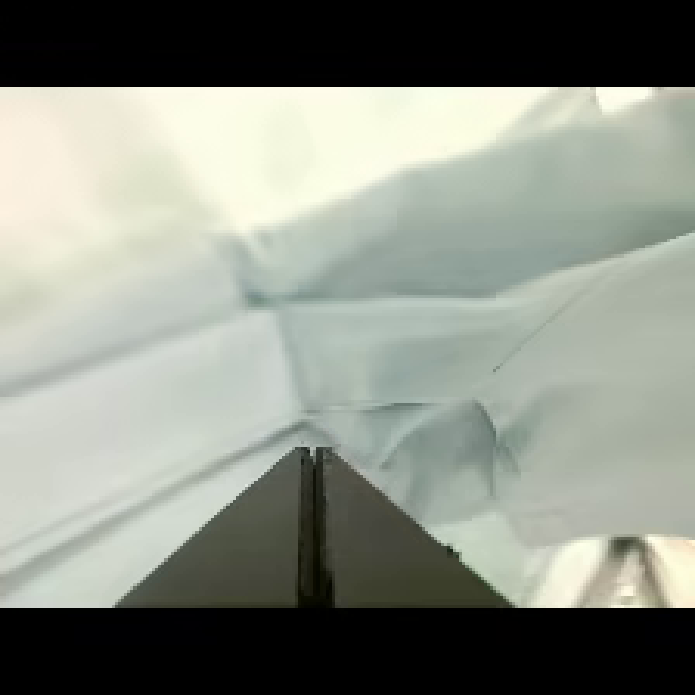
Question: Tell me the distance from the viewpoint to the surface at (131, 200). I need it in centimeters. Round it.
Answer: 27 centimetres

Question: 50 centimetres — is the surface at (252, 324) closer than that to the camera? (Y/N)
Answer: Y

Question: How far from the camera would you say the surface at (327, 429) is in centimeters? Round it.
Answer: 34 centimetres

